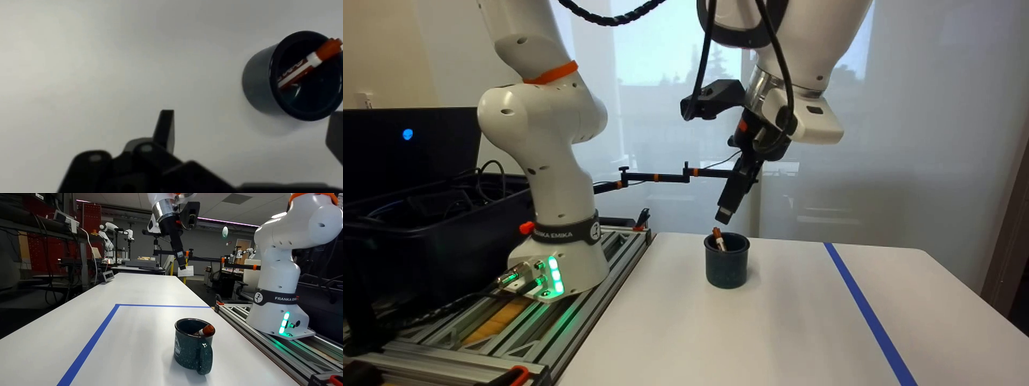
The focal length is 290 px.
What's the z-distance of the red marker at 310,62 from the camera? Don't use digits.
thirty-two centimetres
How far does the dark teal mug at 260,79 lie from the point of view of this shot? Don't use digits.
thirty-four centimetres
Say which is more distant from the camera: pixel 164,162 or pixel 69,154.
pixel 69,154
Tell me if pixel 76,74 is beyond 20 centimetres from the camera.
yes
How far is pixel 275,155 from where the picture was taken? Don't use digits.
forty-one centimetres
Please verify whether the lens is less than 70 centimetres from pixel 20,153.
yes
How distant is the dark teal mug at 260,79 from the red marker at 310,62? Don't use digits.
six centimetres
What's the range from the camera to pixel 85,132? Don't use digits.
thirty-seven centimetres
